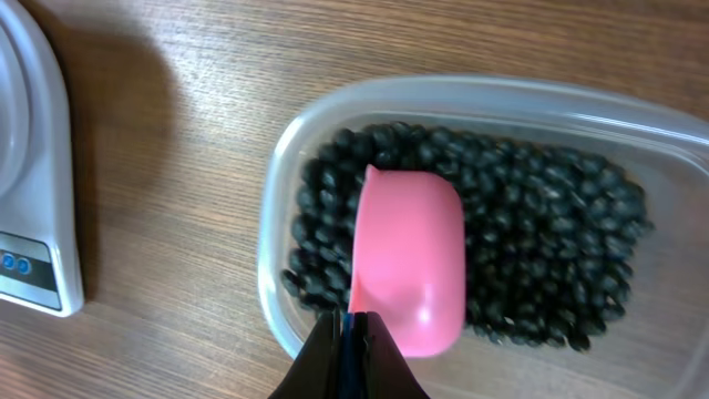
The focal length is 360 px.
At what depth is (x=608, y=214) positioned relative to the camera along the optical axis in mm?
139

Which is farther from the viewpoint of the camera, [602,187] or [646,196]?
[646,196]

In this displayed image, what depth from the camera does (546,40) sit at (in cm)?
16.4

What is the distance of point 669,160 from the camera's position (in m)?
0.160

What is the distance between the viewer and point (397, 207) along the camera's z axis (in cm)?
12.5

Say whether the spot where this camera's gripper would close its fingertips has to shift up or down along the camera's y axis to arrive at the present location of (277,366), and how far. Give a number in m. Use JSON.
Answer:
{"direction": "down", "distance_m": 0.076}

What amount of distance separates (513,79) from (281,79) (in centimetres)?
11.9

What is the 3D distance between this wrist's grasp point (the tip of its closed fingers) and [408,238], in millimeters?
39

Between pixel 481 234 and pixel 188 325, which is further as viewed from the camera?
pixel 188 325

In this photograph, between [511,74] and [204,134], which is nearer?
[511,74]

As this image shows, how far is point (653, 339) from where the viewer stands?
0.177 meters

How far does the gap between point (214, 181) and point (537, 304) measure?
0.186 m

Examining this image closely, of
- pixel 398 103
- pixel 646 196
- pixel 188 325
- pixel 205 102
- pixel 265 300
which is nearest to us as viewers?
pixel 398 103

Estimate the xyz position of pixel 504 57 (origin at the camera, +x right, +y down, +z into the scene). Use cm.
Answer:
(7.3, -6.7, 16.9)

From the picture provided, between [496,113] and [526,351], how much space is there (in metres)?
0.144

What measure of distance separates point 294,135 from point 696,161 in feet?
0.575

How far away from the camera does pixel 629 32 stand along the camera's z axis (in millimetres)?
155

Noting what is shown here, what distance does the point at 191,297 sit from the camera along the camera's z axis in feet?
0.796

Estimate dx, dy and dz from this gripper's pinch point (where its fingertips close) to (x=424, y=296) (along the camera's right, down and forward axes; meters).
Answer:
(0.024, -0.003, 0.022)

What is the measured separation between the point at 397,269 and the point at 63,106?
0.237 meters

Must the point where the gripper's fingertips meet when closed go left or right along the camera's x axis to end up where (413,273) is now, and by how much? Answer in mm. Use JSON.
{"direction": "right", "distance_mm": 21}

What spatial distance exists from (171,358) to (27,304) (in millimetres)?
114

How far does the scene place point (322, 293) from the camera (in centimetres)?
13.9

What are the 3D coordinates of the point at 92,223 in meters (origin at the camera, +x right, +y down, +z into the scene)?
(-0.182, 0.017, 0.251)

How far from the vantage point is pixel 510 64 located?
0.169m

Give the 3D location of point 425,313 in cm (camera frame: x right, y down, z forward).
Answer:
(2.4, 3.7, 11.6)

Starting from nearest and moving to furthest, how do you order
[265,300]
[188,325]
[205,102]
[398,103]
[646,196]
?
[398,103] < [265,300] < [646,196] < [205,102] < [188,325]
